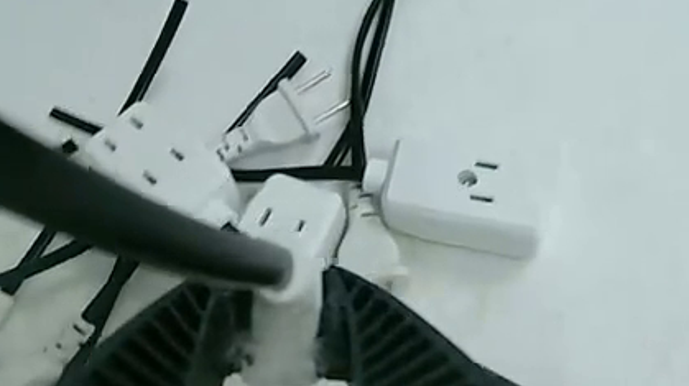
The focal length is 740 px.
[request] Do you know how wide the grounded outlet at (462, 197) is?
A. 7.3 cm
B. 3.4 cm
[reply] B. 3.4 cm
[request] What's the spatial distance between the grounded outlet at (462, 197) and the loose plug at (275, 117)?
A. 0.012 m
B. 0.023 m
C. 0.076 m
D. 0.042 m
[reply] C. 0.076 m
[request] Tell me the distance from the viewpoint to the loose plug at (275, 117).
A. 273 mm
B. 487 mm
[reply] A. 273 mm
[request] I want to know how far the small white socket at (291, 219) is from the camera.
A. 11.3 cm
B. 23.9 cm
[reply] B. 23.9 cm
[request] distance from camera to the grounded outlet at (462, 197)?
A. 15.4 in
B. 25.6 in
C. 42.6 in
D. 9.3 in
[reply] D. 9.3 in
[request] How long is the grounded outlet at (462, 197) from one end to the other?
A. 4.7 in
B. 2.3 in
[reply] B. 2.3 in
